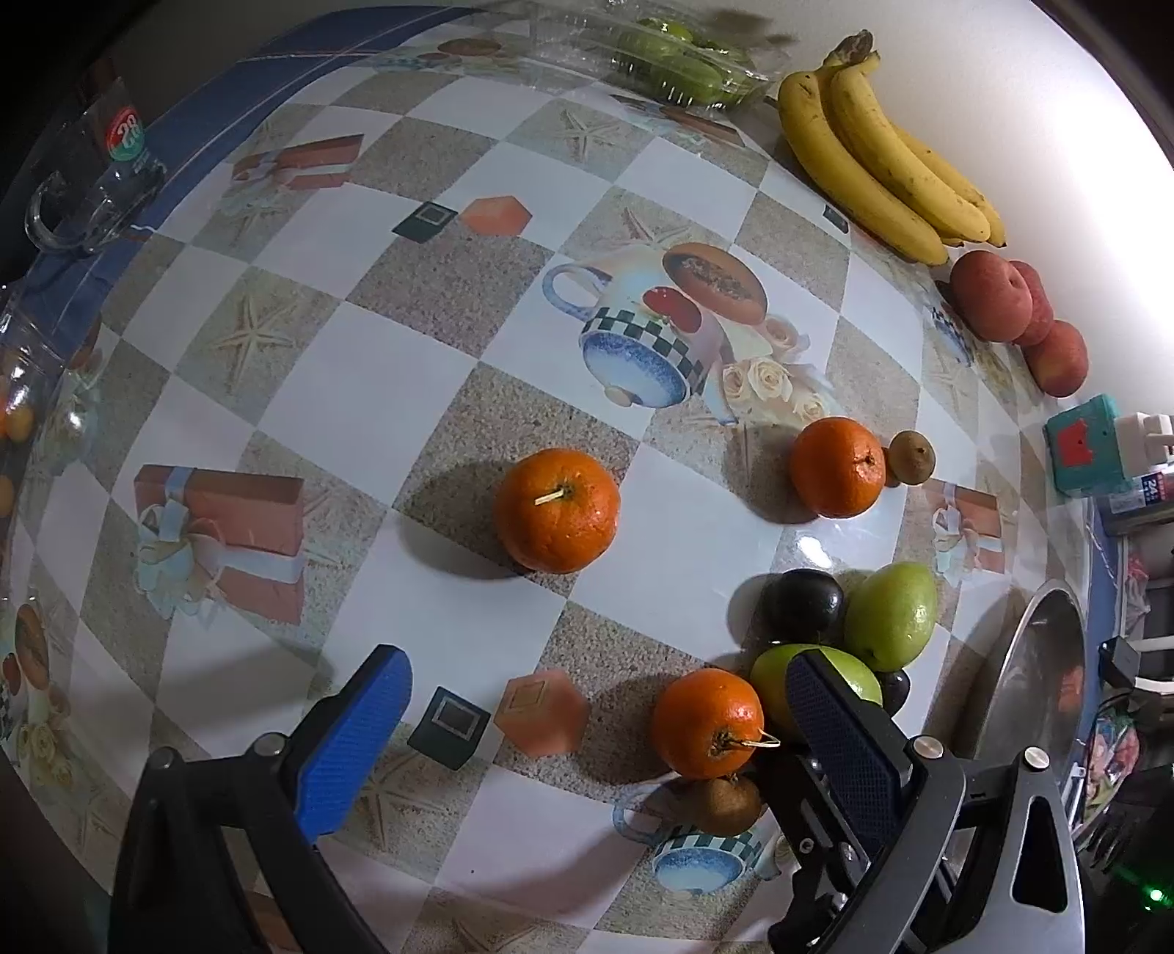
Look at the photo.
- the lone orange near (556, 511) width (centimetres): 3.6
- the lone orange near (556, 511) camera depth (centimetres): 12.0
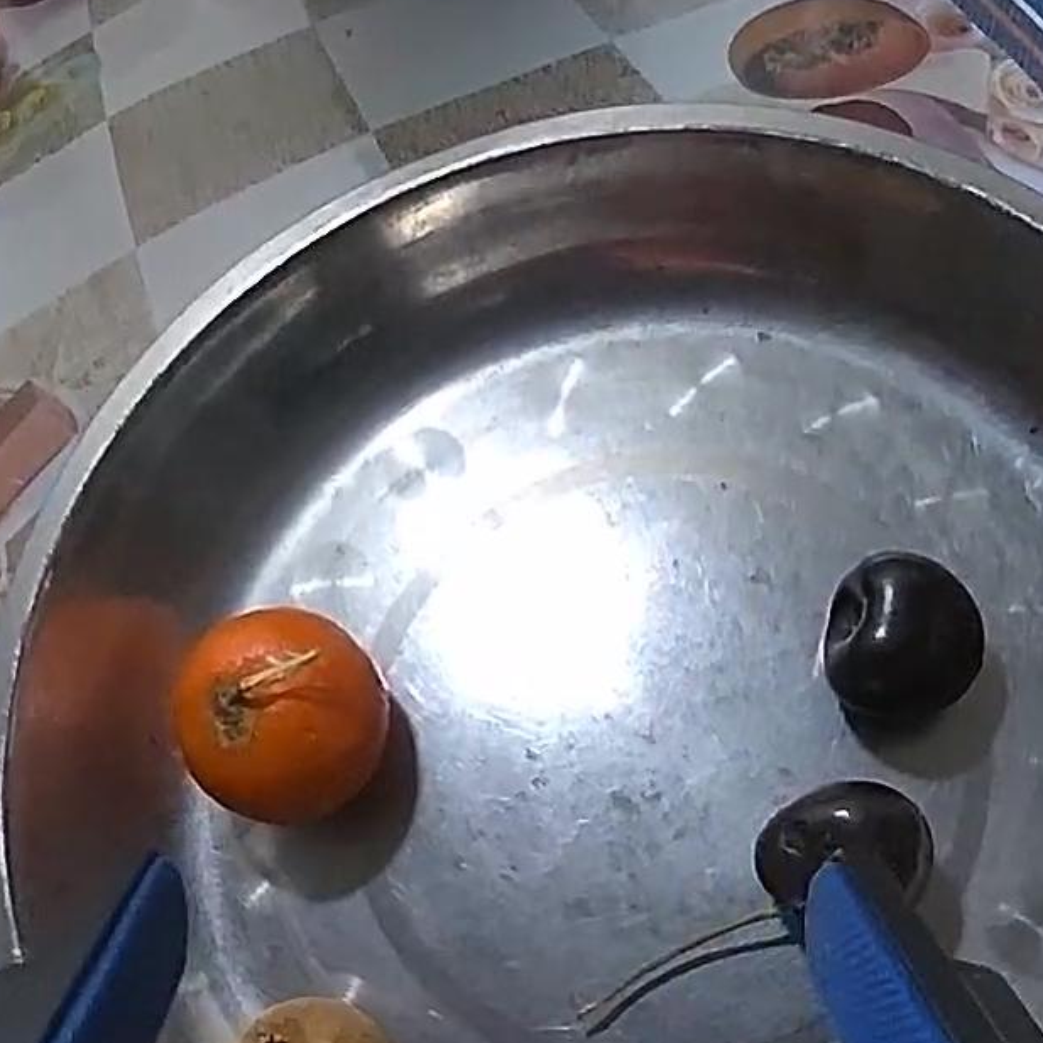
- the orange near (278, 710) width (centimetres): 3.7
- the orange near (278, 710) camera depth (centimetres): 16.1
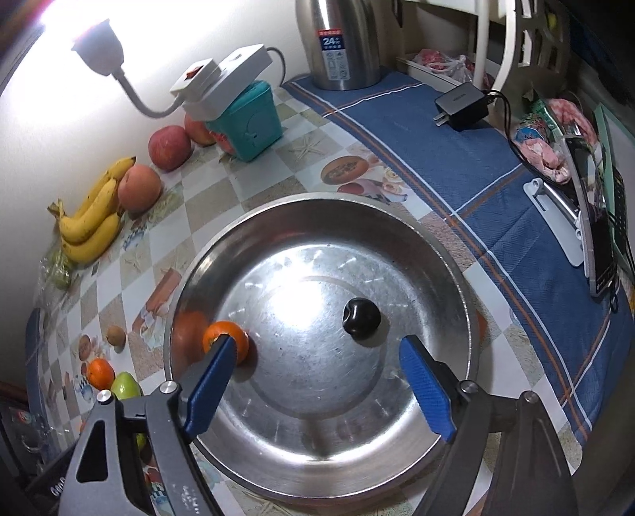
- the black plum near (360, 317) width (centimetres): 2.9
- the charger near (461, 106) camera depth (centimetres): 20.7
